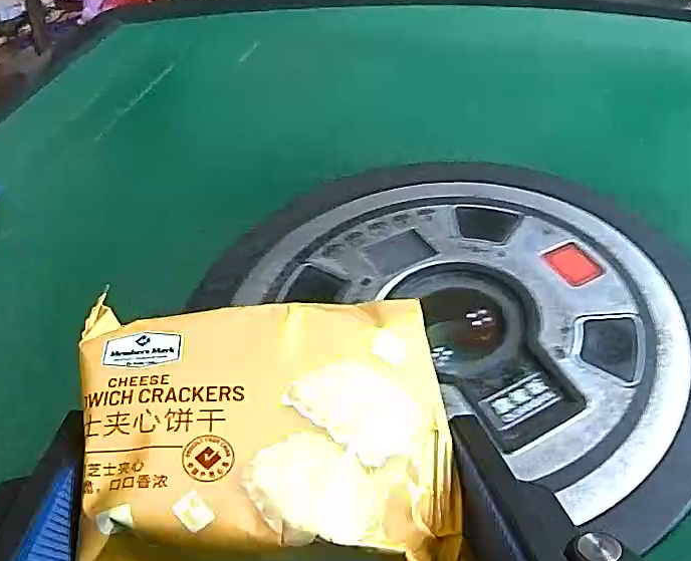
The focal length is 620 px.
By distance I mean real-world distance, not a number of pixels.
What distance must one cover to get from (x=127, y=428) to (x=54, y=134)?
1.323 ft

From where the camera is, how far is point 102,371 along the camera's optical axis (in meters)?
0.101

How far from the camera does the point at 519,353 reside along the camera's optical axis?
0.756 feet

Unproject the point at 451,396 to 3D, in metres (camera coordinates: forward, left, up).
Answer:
(0.219, -0.039, -0.042)

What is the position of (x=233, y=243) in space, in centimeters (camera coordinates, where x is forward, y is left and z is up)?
(30.0, 5.5, 1.8)

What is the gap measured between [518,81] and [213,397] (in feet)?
1.203

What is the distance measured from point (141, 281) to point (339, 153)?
0.137m

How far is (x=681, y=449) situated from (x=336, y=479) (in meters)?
0.160

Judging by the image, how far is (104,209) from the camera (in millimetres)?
339

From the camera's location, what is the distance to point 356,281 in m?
0.269

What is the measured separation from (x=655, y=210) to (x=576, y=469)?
0.158 metres

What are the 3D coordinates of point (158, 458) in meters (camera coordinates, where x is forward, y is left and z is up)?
(0.090, 0.028, -0.028)

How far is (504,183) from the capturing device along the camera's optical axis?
0.313 meters

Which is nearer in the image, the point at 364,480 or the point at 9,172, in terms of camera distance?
the point at 364,480

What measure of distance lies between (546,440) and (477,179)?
157 millimetres

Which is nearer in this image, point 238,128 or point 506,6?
point 238,128

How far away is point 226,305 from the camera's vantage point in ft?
0.879

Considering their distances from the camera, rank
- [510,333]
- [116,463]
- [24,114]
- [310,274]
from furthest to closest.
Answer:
[24,114] > [310,274] > [510,333] > [116,463]

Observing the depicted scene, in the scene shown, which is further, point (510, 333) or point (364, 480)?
point (510, 333)

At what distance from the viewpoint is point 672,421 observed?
199 millimetres

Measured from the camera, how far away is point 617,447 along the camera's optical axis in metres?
0.196

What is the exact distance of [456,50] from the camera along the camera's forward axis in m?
0.449

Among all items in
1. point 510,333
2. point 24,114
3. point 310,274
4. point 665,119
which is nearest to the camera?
point 510,333
